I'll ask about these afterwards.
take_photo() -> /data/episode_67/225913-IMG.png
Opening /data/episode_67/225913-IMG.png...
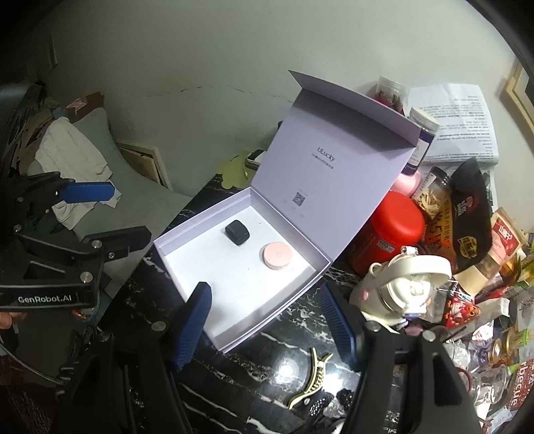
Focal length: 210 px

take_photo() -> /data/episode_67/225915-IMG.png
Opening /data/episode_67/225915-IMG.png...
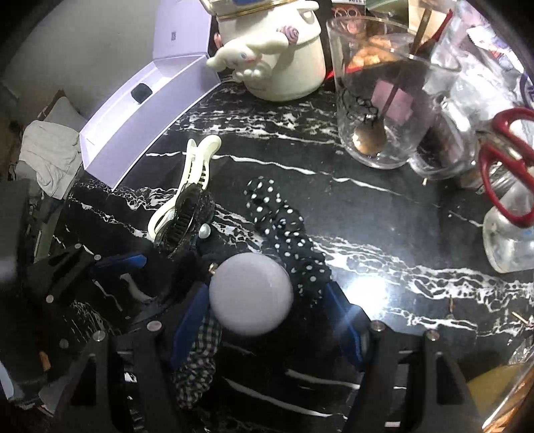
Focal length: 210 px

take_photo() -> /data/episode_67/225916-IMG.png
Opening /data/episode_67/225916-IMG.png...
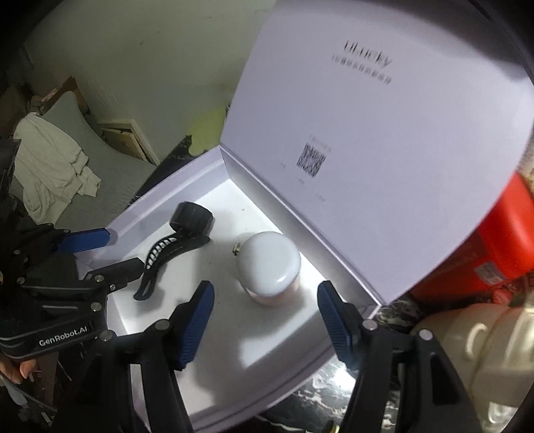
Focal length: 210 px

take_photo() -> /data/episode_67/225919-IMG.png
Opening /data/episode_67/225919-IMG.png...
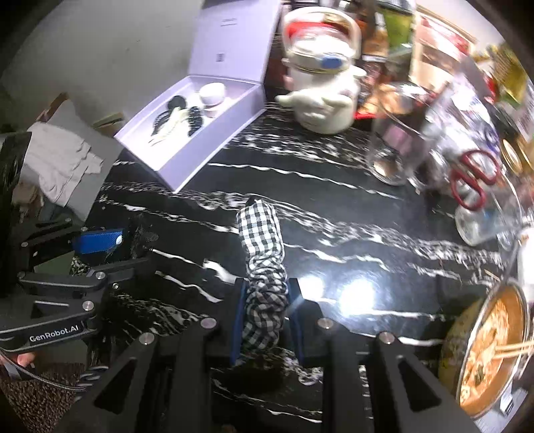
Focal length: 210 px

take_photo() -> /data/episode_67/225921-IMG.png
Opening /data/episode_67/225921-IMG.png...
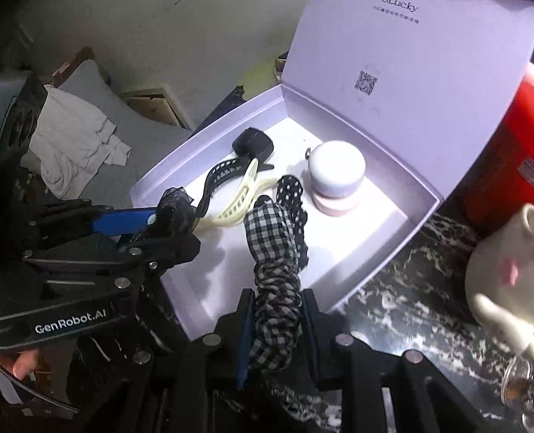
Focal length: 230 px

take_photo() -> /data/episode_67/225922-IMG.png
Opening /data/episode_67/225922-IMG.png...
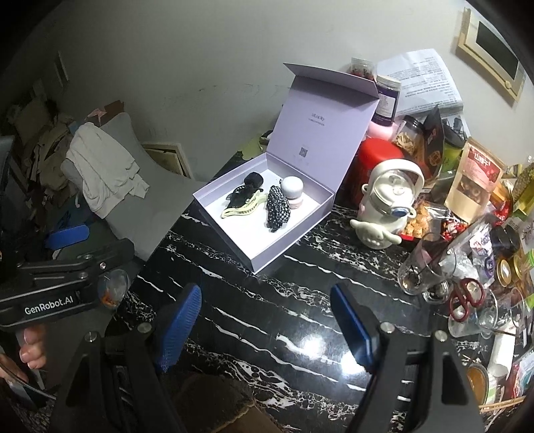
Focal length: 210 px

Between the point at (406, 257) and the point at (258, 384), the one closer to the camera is the point at (258, 384).
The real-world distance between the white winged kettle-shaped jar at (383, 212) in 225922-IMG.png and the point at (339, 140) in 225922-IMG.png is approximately 178 mm.
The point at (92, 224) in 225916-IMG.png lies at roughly 553 mm from the camera.
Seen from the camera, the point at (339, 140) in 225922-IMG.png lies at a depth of 372 mm.
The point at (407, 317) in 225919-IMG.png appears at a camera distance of 183 mm.
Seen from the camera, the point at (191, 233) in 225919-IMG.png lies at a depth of 264 mm.
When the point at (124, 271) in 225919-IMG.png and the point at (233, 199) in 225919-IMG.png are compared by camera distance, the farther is the point at (233, 199) in 225919-IMG.png.
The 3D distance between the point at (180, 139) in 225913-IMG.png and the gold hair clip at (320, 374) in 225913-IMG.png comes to 808 mm.
